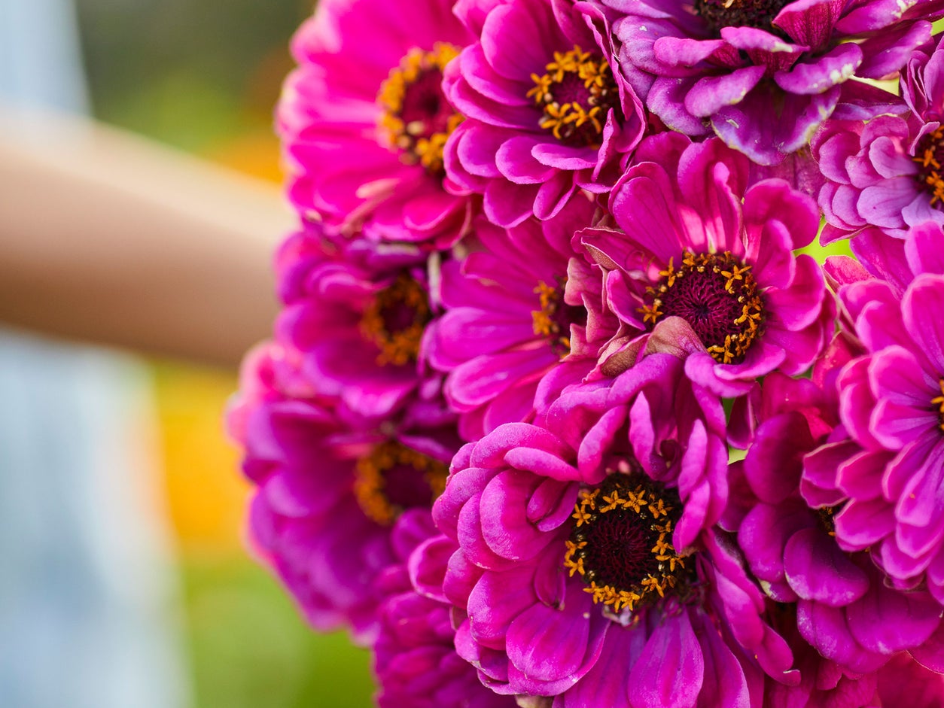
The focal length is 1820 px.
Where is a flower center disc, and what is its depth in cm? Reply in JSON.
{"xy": [627, 543], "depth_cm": 30.9}
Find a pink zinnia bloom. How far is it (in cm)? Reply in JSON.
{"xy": [381, 96], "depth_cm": 36.3}
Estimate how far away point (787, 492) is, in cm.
29.5
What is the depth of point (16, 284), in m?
0.508
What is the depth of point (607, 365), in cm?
29.8
